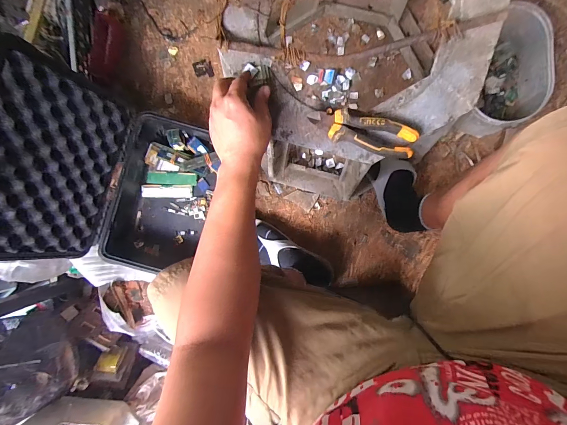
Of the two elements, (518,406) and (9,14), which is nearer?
(518,406)

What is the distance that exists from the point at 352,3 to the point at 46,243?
900 mm

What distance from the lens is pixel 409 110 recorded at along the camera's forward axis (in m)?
0.428

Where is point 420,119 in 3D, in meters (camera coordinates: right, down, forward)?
(0.196, -0.133, 0.427)

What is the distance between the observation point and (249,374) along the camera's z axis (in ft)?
1.174

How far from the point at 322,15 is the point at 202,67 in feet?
1.116

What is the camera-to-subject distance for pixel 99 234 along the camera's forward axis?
27.35 inches

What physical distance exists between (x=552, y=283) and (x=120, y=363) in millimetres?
941

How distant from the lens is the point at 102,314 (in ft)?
2.580

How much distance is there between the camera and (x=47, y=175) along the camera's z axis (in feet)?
1.878

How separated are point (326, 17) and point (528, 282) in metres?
0.748

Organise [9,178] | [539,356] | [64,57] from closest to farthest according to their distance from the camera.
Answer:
[539,356], [9,178], [64,57]

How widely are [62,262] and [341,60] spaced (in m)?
0.906

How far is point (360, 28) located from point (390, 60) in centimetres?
11.4

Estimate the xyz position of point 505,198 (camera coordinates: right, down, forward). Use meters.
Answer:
(0.252, -0.016, 0.339)

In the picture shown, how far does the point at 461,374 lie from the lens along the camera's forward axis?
29.2cm

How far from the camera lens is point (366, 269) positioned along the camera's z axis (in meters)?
0.804

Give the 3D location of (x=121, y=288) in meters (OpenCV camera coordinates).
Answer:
(-0.451, 0.211, 0.826)

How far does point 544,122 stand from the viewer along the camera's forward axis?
321 mm

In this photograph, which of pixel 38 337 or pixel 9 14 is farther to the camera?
pixel 9 14

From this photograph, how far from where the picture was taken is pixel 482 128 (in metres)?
0.658

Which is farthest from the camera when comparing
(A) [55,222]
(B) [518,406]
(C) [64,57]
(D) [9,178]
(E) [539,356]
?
(C) [64,57]

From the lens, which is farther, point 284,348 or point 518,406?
point 284,348
